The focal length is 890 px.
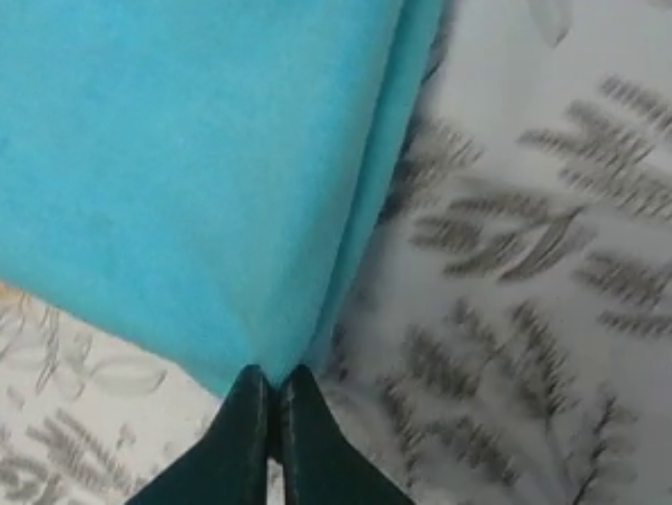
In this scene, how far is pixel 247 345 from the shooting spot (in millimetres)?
149

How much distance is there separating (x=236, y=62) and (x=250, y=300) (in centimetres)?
3.8

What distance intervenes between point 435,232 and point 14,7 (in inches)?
3.32

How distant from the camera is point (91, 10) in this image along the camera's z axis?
0.149 metres

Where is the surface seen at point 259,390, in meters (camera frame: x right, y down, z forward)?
(-0.011, 0.020, 0.129)

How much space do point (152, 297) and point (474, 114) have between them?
0.064 m

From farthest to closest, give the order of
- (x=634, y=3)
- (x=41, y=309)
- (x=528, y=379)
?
(x=41, y=309), (x=528, y=379), (x=634, y=3)

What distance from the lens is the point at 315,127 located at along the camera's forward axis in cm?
13.4

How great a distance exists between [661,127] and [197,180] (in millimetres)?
72

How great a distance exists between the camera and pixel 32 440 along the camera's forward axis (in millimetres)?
213

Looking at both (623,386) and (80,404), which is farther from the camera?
(80,404)

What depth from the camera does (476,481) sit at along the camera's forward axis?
0.157 meters

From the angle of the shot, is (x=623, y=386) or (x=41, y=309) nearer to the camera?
(x=623, y=386)

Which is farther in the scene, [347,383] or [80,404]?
[80,404]

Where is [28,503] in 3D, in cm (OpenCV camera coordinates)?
(-7.9, 6.4, 22.2)

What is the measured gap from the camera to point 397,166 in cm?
14.5

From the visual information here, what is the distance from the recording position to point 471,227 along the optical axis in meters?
0.142

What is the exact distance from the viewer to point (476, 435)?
0.507ft

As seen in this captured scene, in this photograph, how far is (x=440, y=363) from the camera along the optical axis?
0.153 meters

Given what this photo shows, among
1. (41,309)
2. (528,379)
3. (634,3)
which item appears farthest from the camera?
(41,309)

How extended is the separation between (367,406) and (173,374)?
45 millimetres

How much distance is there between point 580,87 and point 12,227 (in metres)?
0.106

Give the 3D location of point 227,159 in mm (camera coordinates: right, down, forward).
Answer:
(-18, -15, 144)
